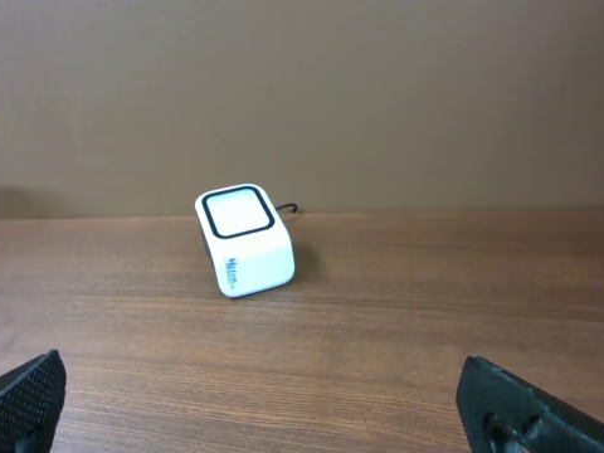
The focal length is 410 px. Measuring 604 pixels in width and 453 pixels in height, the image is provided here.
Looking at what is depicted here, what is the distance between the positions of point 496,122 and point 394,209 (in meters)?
0.17

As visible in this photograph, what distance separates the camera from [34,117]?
62.1cm

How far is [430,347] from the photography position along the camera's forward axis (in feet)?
1.18

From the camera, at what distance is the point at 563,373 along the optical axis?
330 mm

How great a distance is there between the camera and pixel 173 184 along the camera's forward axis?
2.124 feet

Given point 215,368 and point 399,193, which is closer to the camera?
point 215,368

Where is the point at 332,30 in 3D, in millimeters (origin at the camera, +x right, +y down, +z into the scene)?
(38, -247, 520)

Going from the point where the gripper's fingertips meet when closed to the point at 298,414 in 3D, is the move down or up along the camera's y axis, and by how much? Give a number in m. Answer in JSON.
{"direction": "down", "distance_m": 0.106}

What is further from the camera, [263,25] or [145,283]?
[263,25]

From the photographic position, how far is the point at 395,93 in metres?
0.55

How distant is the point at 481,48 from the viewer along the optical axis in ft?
1.68

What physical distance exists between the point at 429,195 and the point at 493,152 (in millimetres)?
98

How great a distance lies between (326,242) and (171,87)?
1.032 feet

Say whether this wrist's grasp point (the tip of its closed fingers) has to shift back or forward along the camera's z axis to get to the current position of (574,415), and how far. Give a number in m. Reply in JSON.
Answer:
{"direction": "back", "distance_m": 0.024}

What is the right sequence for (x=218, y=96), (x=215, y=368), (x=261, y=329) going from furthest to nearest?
(x=218, y=96)
(x=261, y=329)
(x=215, y=368)

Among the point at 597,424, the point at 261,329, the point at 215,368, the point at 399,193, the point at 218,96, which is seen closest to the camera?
the point at 597,424

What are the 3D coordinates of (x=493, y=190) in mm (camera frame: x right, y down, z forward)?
(264, -50, 594)

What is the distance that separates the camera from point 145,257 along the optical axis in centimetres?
54.7

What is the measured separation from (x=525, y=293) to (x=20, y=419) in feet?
1.45

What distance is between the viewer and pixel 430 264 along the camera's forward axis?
47.9 centimetres

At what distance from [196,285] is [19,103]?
17.68 inches

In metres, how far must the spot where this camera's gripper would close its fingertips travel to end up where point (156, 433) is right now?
0.25

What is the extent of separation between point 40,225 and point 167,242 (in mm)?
283

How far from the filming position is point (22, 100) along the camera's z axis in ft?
2.00

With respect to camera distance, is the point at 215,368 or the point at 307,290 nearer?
the point at 215,368

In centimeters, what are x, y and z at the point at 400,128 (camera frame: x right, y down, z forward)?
(13.2, -13.2, 56.8)

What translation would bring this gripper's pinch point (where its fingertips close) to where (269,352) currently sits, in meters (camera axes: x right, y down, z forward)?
(-0.020, 0.079, 0.272)
